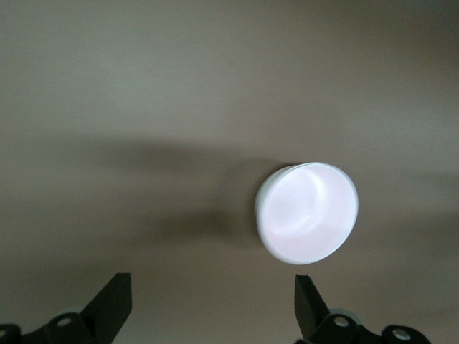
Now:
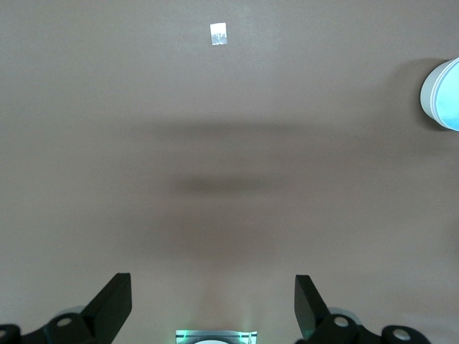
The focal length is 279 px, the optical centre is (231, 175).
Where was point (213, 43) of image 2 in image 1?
out of view
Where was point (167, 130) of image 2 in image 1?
out of view
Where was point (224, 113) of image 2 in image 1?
out of view
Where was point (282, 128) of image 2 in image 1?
[51, 259]
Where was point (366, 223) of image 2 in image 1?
out of view
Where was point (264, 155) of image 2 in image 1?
[19, 299]
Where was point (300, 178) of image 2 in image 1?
hidden
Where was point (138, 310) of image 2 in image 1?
out of view
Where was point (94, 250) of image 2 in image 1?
out of view
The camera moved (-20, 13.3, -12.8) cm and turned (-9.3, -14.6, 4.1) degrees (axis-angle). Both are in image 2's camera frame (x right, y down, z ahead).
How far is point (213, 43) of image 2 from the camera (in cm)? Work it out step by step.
In image 1: out of view, so can't triangulate
Estimated depth ≈ 44.2 cm
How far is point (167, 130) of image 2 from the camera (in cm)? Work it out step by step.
In image 1: out of view, so can't triangulate
Estimated depth ≈ 48.7 cm
